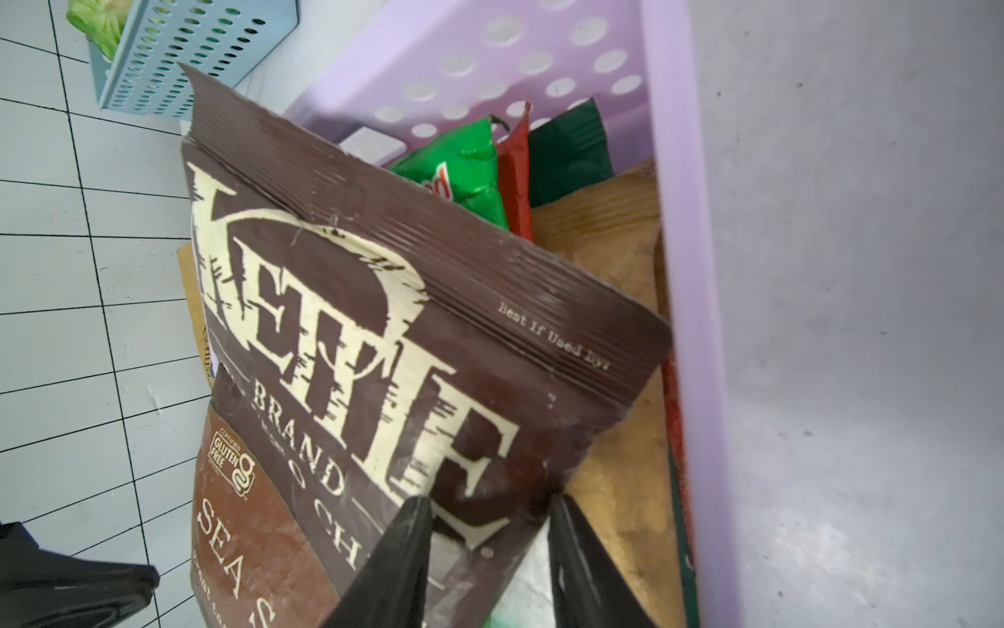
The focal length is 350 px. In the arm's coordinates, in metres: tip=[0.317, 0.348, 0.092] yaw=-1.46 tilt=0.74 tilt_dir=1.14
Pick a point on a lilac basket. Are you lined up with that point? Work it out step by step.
Lilac basket: at (447, 62)
Spot straight below the gripper: (491, 514)
Gap right in the picture ~ -0.016 m
Gap up in the picture ~ 0.111 m
Picture right, in the arm's axes = (cos(yaw), sin(yaw)) = (cos(-1.46), sin(-1.46)) = (0.111, -0.994)
Picture up, in the arm's axes = (-sin(yaw), cos(yaw)) = (0.994, 0.111)
Move = gap right * picture right + gap up * picture up = -0.016 * (0.111, -0.994) + 0.111 * (0.994, 0.111) = (0.109, 0.028) m
Target = tip + move = (0.317, 0.348) + (0.109, 0.028) = (0.426, 0.376) m
Distance to move = sqrt(0.109**2 + 0.028**2) = 0.113 m
Lined up (within 0.02 m)? 0.113 >= 0.02, so no
